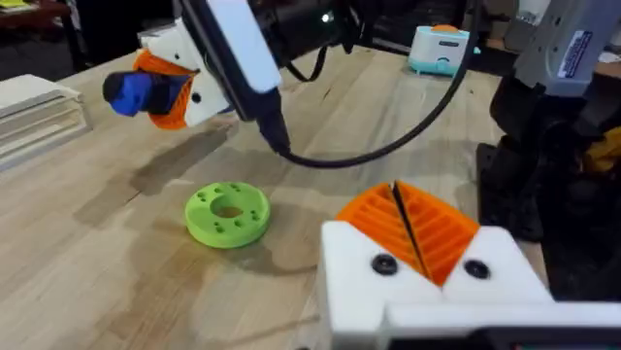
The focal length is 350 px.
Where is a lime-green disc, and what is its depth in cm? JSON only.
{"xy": [227, 208], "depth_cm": 39.4}
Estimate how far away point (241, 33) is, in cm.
20.5
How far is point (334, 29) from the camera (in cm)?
30.9
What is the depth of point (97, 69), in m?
0.655
